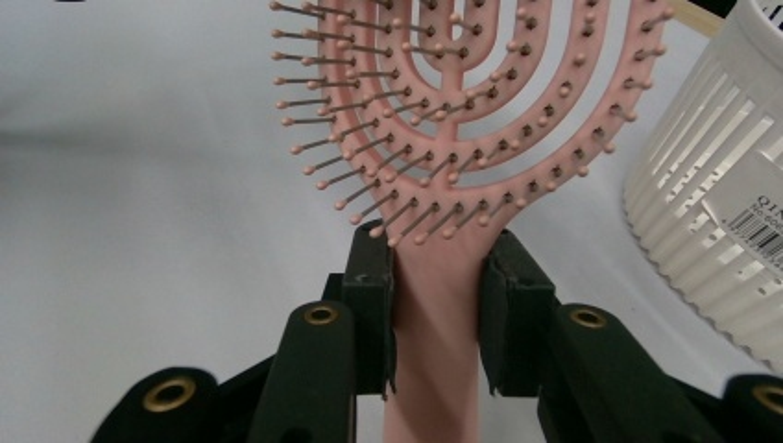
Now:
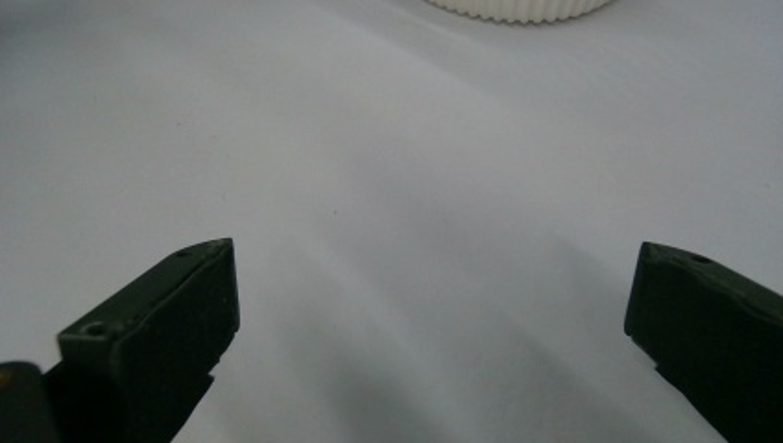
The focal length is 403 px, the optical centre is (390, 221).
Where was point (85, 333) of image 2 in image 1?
on the gripper
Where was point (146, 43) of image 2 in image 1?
[299, 219]
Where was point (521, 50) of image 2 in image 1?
out of view
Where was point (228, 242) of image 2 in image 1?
on the gripper
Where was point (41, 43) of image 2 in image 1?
[174, 169]
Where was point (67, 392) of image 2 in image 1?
on the gripper
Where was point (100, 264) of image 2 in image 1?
out of view
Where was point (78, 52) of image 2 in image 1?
[215, 203]
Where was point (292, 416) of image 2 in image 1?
out of view
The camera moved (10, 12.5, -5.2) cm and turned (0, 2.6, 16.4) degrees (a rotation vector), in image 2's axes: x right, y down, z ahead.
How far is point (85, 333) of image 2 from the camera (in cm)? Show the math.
In image 1: it moves with the camera, so can't triangulate
Depth ≈ 5.5 cm
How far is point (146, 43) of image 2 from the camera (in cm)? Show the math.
In image 1: (299, 219)
Lens distortion: small
Without the rotation = (299, 219) rotated by (0, -2.6, -16.4) degrees = (283, 248)
Disparity in y = 248 - 43 = 205 px
Pixels from centre = 248 - 221 = 27 px
Depth = (focal length × move down - pixels from centre × move ahead) / disparity = (403 × 12.5 - 27 × (-5.2)) / 205 = (5037.5 - (-140.4)) / 205 = 5177.9 / 205 = 25.3 cm
